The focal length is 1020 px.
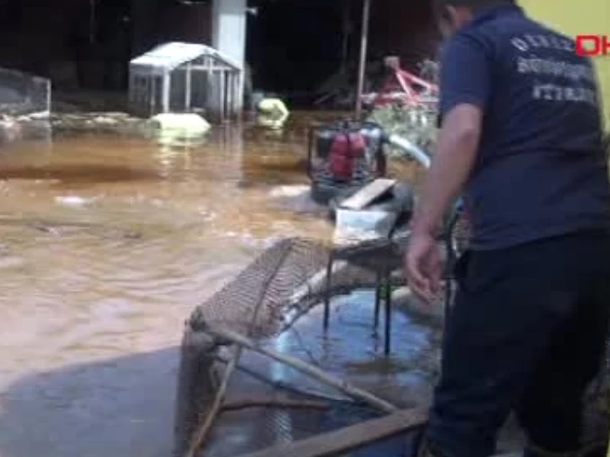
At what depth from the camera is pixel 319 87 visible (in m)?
24.0

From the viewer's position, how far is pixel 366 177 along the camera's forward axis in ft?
33.3

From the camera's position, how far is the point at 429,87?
17.1 m

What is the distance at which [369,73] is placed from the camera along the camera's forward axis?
75.8 feet

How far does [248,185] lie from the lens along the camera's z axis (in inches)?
463

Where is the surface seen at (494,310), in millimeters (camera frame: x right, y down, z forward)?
(517, 223, 2816)

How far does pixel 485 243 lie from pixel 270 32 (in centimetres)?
2230

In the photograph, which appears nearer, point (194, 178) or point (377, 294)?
point (377, 294)

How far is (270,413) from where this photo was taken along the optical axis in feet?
15.1

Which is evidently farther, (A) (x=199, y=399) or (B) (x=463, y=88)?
(A) (x=199, y=399)

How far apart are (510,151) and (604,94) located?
3.53 metres

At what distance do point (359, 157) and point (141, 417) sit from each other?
5.62m

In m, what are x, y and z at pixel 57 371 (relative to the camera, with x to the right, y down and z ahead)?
(-1.31, 0.76, 5.39)

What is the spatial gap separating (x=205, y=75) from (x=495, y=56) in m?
15.4

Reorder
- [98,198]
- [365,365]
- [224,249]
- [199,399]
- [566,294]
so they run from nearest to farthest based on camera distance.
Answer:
1. [566,294]
2. [199,399]
3. [365,365]
4. [224,249]
5. [98,198]

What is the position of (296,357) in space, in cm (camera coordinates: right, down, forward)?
(-4, 66, 524)

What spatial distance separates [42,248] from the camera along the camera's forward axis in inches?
321

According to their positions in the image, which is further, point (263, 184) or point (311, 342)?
point (263, 184)

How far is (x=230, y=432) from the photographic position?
442cm

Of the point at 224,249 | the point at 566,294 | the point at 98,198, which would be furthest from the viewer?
the point at 98,198

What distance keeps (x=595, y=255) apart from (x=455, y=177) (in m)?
0.44

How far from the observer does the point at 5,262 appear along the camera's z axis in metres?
7.62

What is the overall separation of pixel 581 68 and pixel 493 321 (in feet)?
2.67
